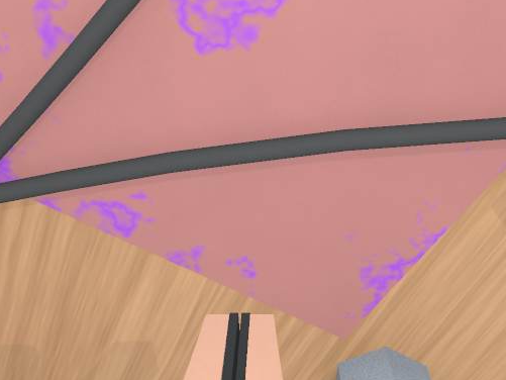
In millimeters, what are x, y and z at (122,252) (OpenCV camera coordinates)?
(-49, 23, 186)

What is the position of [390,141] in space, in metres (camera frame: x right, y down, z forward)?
(0.043, -0.015, 0.149)

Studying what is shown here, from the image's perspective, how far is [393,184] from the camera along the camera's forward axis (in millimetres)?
164

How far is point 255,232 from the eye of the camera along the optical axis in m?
0.178

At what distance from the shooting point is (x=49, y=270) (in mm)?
192

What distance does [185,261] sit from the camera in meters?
0.186

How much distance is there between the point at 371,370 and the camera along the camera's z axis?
0.200 m

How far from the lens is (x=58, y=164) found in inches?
6.58

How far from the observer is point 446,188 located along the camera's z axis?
16.4 centimetres

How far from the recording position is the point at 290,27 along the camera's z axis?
139 millimetres

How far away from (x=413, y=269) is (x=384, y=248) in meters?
0.016

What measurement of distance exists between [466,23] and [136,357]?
184mm

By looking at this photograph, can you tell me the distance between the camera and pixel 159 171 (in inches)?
6.25

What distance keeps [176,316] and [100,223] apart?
2.05 inches

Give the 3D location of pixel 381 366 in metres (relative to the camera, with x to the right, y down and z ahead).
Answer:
(0.053, 0.072, 0.199)
